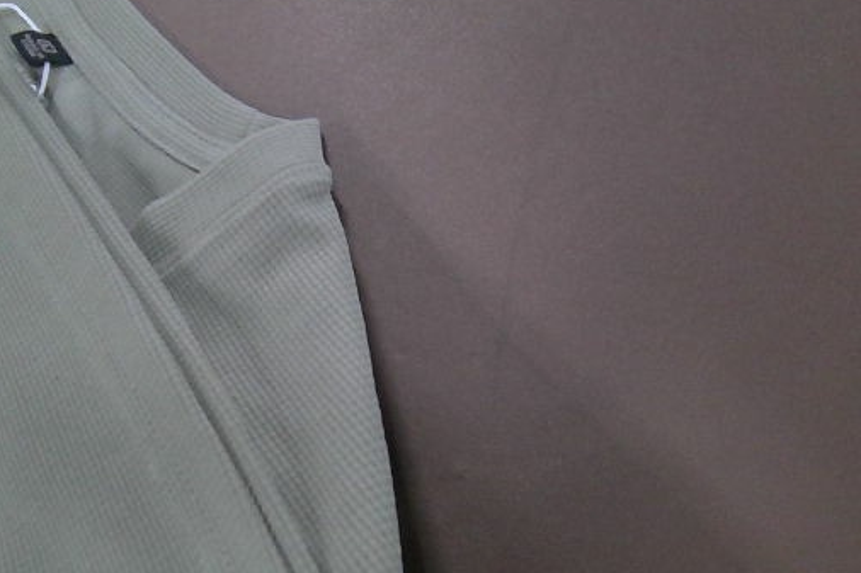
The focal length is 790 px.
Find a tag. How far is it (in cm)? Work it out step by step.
Position in the image: (38, 46)
Edges: (17, 49), (65, 49)
Size in pixels = 65 - 17 = 48 px
Real size ≈ 1.6 cm
Depth = focal length * real size / size in pixels = 790 * 1.6 / 48 = 26.3 cm
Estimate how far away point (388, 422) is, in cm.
20.9
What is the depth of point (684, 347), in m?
0.20
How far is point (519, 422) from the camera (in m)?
0.20
